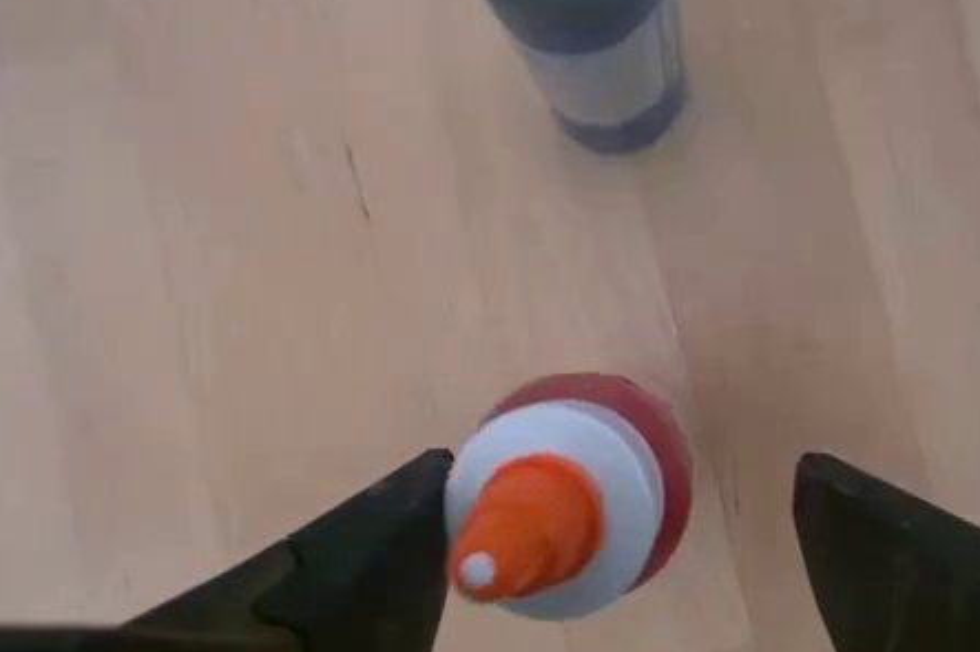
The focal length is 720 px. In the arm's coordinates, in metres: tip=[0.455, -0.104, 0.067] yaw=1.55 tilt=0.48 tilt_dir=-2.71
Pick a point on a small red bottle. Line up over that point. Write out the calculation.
Small red bottle: at (576, 498)
Going straight down, the gripper lands at: (631, 500)
Error right in the image ≈ -0.003 m
Error up in the image ≈ 0.003 m
Image right, in the arm's axes = (cos(yaw), sin(yaw)) = (cos(1.55), sin(1.55)) = (0.021, 1.000)
Image up, in the arm's axes = (-sin(yaw), cos(yaw)) = (-1.000, 0.021)
Move = error right × image right + error up × image up = -0.003 × (0.021, 1.000) + 0.003 × (-1.000, 0.021) = (-0.003, -0.003) m
New position = tip + move = (0.455, -0.104) + (-0.003, -0.003) = (0.452, -0.107) m
Length of the move = √((-0.003)² + (-0.003)²) = 0.004 m
Lined up to begin with (within 0.02 m)? 0.004 < 0.02, so yes
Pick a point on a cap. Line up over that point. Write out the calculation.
Cap: at (518, 463)
Going straight down, the gripper lands at: (631, 500)
Error right in the image ≈ -0.010 m
Error up in the image ≈ 0.007 m
Image right, in the arm's axes = (cos(yaw), sin(yaw)) = (cos(1.55), sin(1.55)) = (0.021, 1.000)
Image up, in the arm's axes = (-sin(yaw), cos(yaw)) = (-1.000, 0.021)
Move = error right × image right + error up × image up = -0.010 × (0.021, 1.000) + 0.007 × (-1.000, 0.021) = (-0.007, -0.010) m
New position = tip + move = (0.455, -0.104) + (-0.007, -0.010) = (0.448, -0.114) m
Length of the move = √((-0.007)² + (-0.010)²) = 0.012 m
Lined up to begin with (within 0.02 m)? 0.012 < 0.02, so yes
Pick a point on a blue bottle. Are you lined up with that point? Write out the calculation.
Blue bottle: at (587, 65)
Going straight down, the gripper lands at: (631, 500)
Error right in the image ≈ -0.010 m
Error up in the image ≈ 0.079 m
Image right, in the arm's axes = (cos(yaw), sin(yaw)) = (cos(1.55), sin(1.55)) = (0.021, 1.000)
Image up, in the arm's axes = (-sin(yaw), cos(yaw)) = (-1.000, 0.021)
Move = error right × image right + error up × image up = -0.010 × (0.021, 1.000) + 0.079 × (-1.000, 0.021) = (-0.079, -0.008) m
New position = tip + move = (0.455, -0.104) + (-0.079, -0.008) = (0.376, -0.112) m
Length of the move = √((-0.079)² + (-0.008)²) = 0.079 m
Lined up (within 0.02 m)? 0.079 ≥ 0.02, so no
